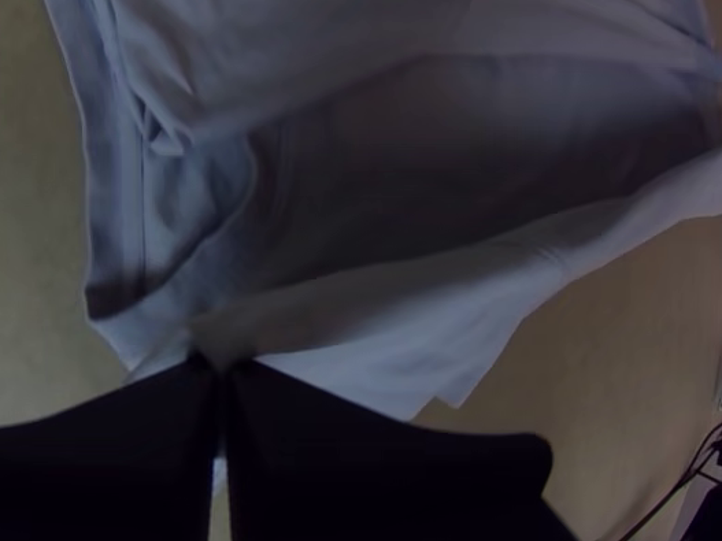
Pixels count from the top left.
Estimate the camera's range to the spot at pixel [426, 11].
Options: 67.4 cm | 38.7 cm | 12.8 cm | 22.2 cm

22.2 cm

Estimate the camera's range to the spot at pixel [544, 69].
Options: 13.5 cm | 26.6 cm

26.6 cm

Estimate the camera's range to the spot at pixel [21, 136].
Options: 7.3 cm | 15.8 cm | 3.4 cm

15.8 cm

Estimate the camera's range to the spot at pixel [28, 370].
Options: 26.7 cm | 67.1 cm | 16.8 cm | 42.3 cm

16.8 cm

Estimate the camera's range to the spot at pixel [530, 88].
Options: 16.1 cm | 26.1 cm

26.1 cm

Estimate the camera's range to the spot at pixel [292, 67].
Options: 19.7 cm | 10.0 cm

19.7 cm

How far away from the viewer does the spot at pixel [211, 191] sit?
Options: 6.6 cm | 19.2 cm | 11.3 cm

19.2 cm

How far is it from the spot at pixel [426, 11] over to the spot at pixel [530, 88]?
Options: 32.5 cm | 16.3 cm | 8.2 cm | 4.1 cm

8.2 cm

